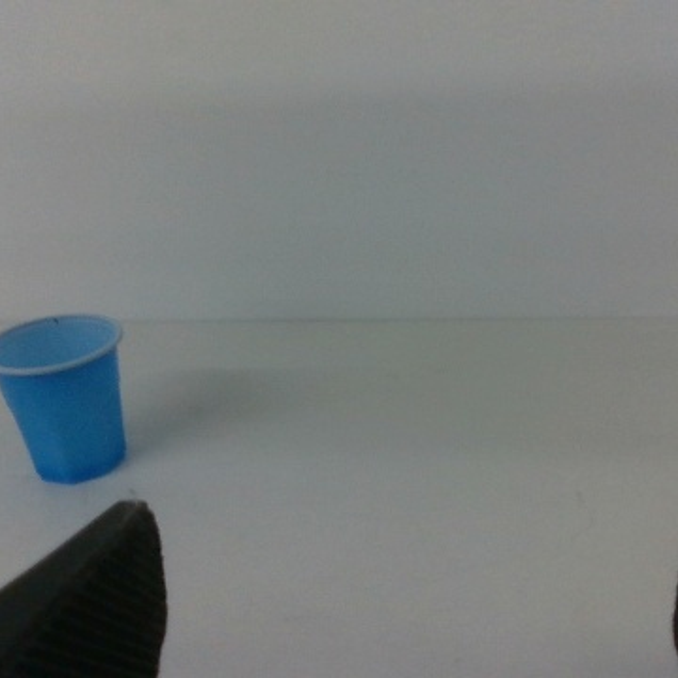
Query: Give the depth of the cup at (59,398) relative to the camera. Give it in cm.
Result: roughly 44.3cm
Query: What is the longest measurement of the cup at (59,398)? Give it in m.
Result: roughly 0.095m
